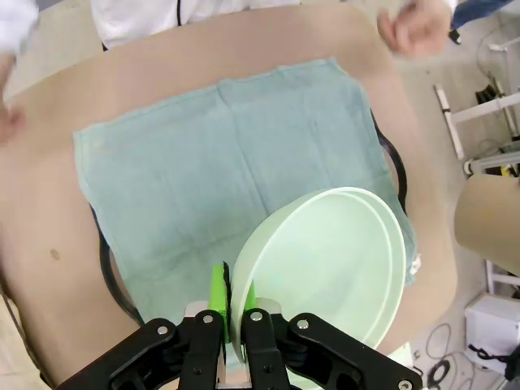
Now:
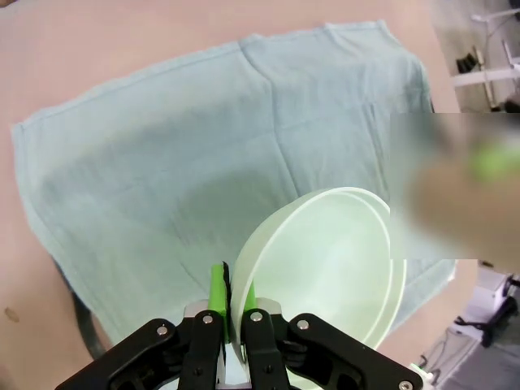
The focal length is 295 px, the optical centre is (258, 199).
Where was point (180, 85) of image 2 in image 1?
[177, 113]
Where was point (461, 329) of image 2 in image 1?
[485, 363]
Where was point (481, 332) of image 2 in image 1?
[504, 365]
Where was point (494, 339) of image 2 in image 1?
[516, 371]
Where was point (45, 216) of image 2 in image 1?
[89, 182]
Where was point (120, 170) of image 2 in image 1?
[137, 161]
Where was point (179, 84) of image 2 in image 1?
[176, 112]
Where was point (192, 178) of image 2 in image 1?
[180, 168]
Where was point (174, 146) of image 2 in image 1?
[170, 148]
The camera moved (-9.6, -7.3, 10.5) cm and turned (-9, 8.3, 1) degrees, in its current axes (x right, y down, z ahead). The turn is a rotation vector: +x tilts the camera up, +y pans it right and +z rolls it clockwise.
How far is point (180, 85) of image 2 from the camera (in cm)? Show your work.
Same point in image 1: (177, 113)
Lens distortion: too large to triangulate
Depth by eye ≈ 21.5 cm
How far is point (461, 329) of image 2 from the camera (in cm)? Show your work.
Same point in image 1: (485, 363)
Lens distortion: too large to triangulate
Depth by eye ≈ 157.4 cm
